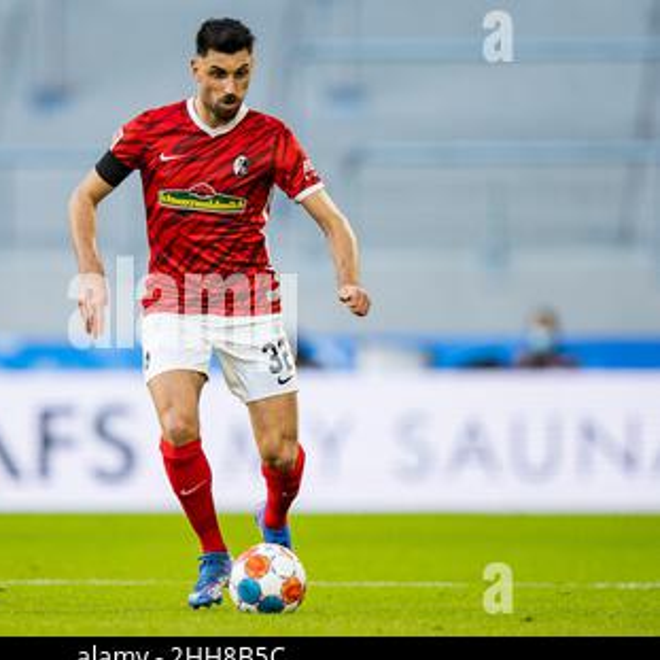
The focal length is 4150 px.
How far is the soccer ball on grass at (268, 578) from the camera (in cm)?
1656.2
